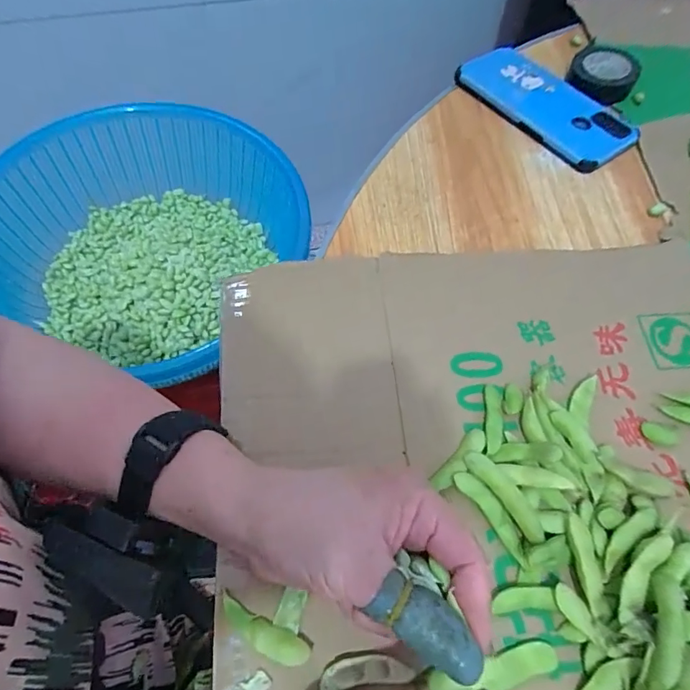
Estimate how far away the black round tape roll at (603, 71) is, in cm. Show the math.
Opposite edges: (575, 55), (632, 88)
Real span ~ 6.4 cm
Span in pixels = sqrt((632 - 575)**2 + (88 - 55)**2) = 66 px
Focal length ~ 480 px
Distance from the camera = focal length * real span / span in pixels = 480 * 6.4 / 66 = 46.5 cm
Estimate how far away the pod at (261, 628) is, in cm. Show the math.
Opposite edges: (221, 600), (306, 600)
Real span ~ 4.4 cm
Span in pixels = 306 - 221 = 85 px
Distance from the camera = focal length * real span / span in pixels = 480 * 4.4 / 85 = 24.8 cm
